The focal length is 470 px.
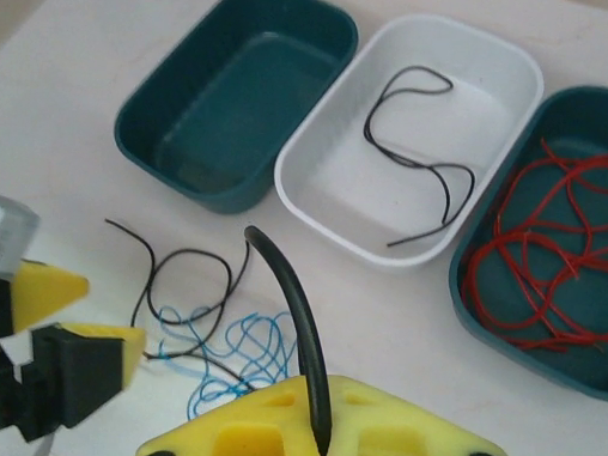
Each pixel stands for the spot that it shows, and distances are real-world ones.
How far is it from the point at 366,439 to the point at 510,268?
368 mm

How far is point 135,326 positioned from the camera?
17.27 inches

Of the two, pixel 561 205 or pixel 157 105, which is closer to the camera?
pixel 561 205

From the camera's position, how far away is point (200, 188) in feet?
1.58

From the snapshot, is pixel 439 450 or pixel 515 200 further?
pixel 515 200

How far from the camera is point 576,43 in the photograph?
1.599ft

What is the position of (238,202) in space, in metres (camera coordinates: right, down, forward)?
(-0.059, -0.023, 0.429)

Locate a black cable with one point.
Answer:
(413, 164)

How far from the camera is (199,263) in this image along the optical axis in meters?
0.45

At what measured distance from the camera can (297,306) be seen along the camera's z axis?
8.0 centimetres

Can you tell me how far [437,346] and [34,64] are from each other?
0.58m

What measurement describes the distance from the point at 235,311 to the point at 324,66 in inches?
11.13

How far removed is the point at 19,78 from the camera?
584mm

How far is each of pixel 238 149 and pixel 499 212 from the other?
10.42 inches

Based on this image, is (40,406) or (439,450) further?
(40,406)

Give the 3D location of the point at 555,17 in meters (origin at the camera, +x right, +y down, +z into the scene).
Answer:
(0.275, -0.230, 0.504)

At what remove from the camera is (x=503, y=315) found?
390 mm

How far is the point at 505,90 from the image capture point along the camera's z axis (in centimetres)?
45.1
